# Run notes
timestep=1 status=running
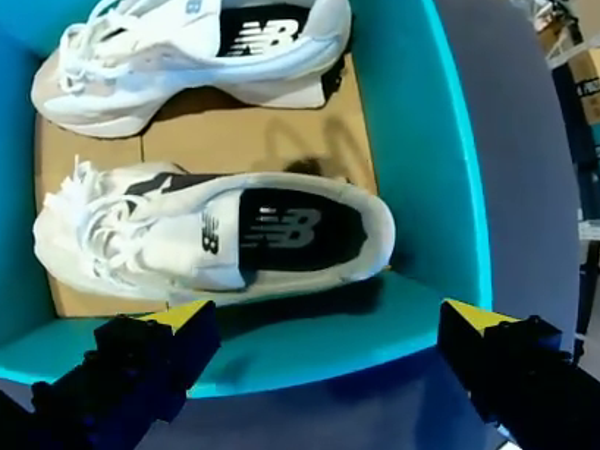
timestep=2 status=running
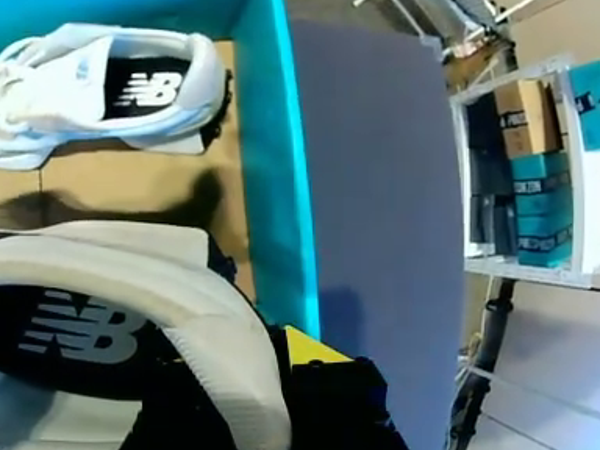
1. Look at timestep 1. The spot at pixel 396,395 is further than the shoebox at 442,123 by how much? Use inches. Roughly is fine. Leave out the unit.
5
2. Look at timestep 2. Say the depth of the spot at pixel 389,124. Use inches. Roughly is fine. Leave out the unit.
16
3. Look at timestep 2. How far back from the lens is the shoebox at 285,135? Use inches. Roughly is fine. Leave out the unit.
8
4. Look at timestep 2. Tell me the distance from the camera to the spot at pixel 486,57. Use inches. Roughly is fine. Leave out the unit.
50
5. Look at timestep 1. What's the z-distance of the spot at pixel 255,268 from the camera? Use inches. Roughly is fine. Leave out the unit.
8
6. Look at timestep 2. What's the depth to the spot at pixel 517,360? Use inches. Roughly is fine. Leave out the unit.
56
